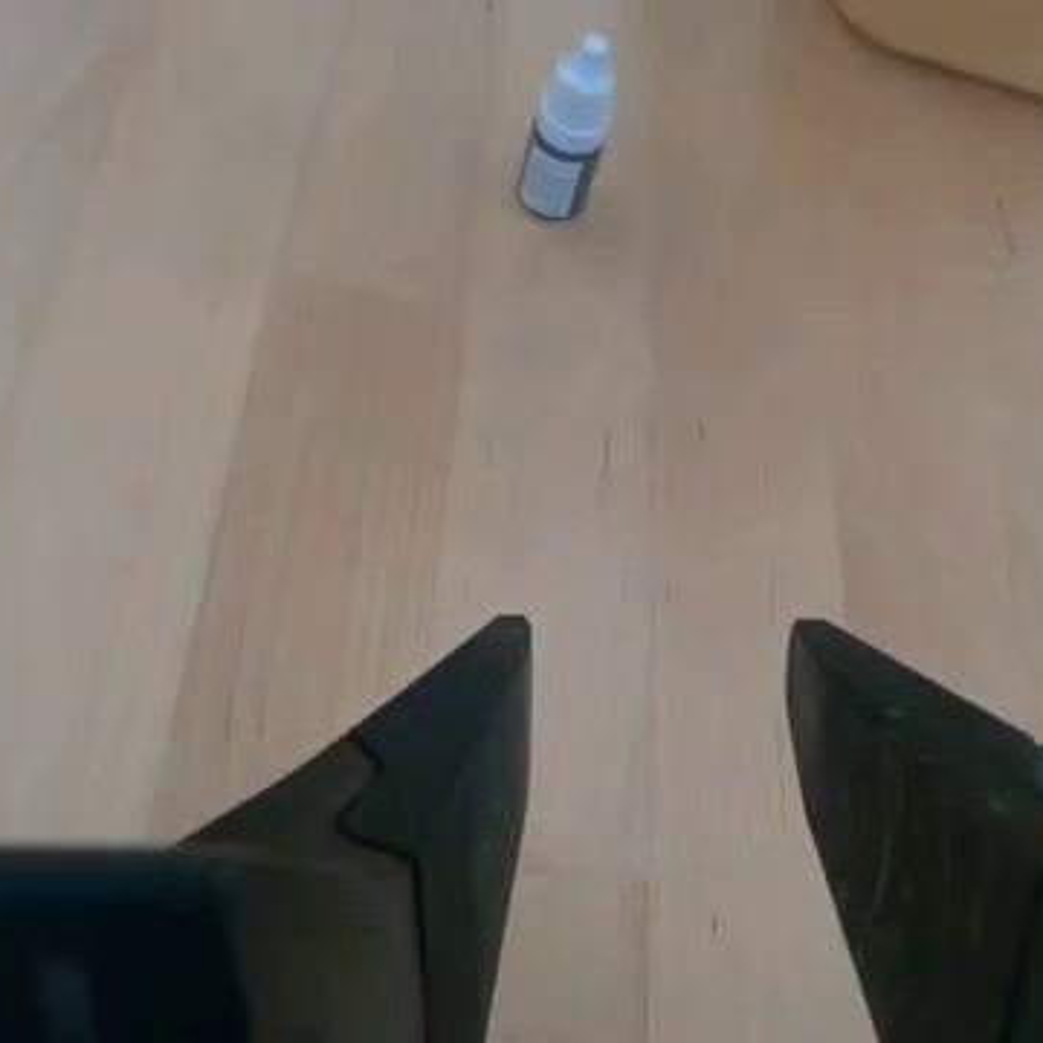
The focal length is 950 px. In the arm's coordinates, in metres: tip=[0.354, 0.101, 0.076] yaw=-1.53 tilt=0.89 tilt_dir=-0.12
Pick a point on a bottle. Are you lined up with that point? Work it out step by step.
Bottle: at (580, 91)
Where the gripper would land, going straight down: (541, 825)
Gap right in the picture ≈ 0.000 m
Gap up in the picture ≈ 0.158 m
Picture right, in the arm's axes = (cos(yaw), sin(yaw)) = (cos(-1.53), sin(-1.53)) = (0.041, -0.999)
Picture up, in the arm's axes = (-sin(yaw), cos(yaw)) = (0.999, 0.041)
Move = gap right × picture right + gap up × picture up = 0.000 × (0.041, -0.999) + 0.158 × (0.999, 0.041) = (0.158, 0.006) m
Goal = tip + move = (0.354, 0.101) + (0.158, 0.006) = (0.512, 0.107) m
Distance to move = √(0.158² + 0.006²) = 0.158 m
Lined up (within 0.02 m)? 0.158 ≥ 0.02, so no
